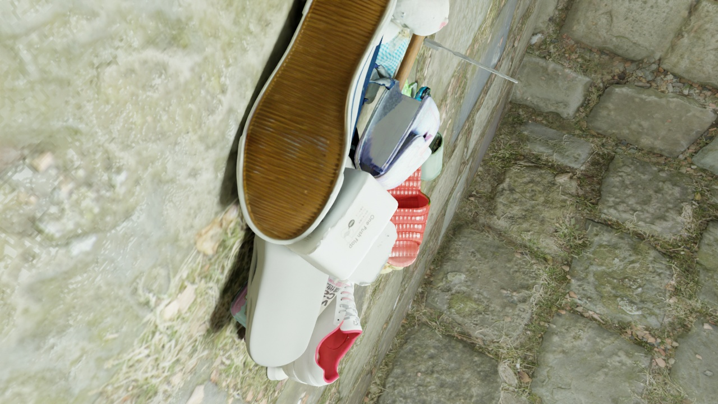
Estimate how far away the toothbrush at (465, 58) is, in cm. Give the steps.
Edge pixels: (424, 40), (518, 81)
Physical span across the view ≈ 18.0 cm
Span in the image = √((518 - 424)² + (81 - 40)²) = 103 px
Focal length ≈ 510 px
Distance from the camera = focal length × physical span / span in the image = 510 × 18.0 / 103 = 89.1 cm
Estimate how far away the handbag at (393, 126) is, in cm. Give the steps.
Edge pixels: (388, 78), (388, 190)
Physical span across the view ≈ 14.7 cm
Span in the image = 190 - 78 = 112 px
Distance from the camera = focal length × physical span / span in the image = 510 × 14.7 / 112 = 66.9 cm
